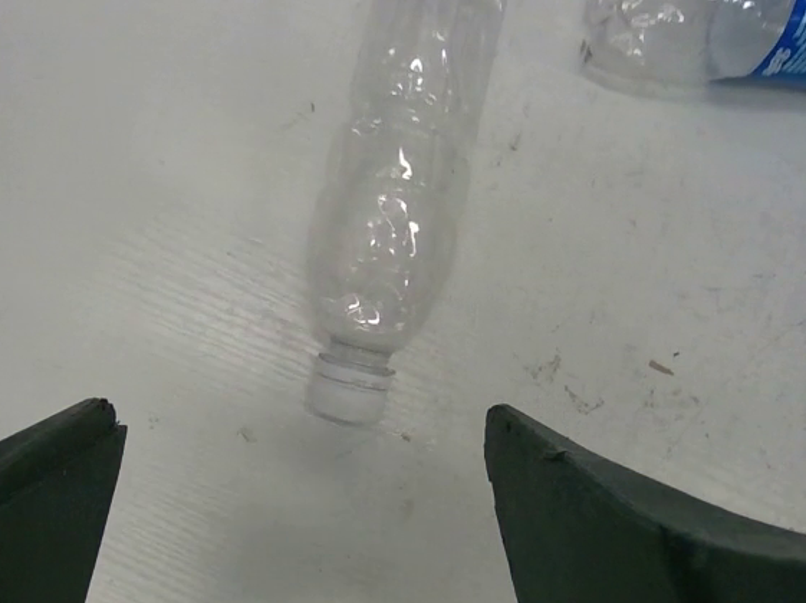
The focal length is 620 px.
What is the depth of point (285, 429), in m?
0.278
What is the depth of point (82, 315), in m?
0.277
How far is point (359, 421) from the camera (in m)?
0.280
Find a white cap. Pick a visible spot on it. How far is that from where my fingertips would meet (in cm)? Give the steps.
Where the fingertips would meet: at (298, 414), depth ≈ 14.9 cm
White cap: at (346, 392), depth ≈ 27.7 cm
Ahead = object depth - fingertip depth = 27.7 - 14.9 = 12.8 cm
Right of the fingertips ≈ 1.7 cm
Down from the fingertips ≈ 0.5 cm
Total distance = √(ahead² + right² + down²) = √(12.8² + 1.7² + 0.5²) = 12.9 cm
